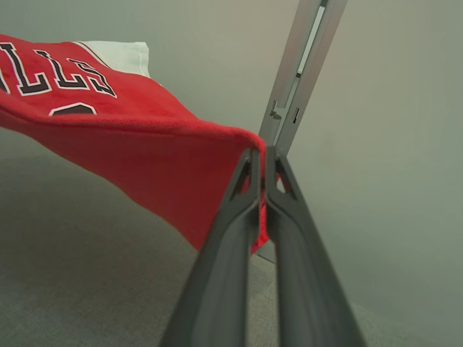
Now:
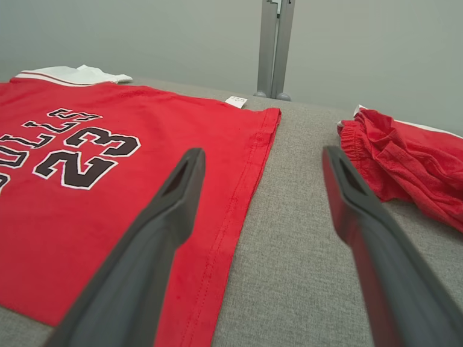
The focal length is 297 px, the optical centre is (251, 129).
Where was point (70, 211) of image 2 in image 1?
out of view
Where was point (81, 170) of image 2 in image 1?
out of view
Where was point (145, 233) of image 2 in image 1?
on the gripper
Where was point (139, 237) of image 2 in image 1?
on the gripper
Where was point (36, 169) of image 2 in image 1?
out of view
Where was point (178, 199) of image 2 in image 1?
on the gripper
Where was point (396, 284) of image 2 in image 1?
on the gripper
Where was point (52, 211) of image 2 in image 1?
out of view
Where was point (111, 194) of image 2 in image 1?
out of view
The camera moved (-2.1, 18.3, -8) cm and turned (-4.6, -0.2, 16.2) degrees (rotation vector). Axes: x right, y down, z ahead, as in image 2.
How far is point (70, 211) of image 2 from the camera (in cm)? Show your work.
Match in image 1: out of view, so can't triangulate
Depth by eye ≈ 23.6 cm
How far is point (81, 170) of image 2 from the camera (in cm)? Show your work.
Match in image 1: out of view, so can't triangulate
Depth by eye ≈ 27.2 cm
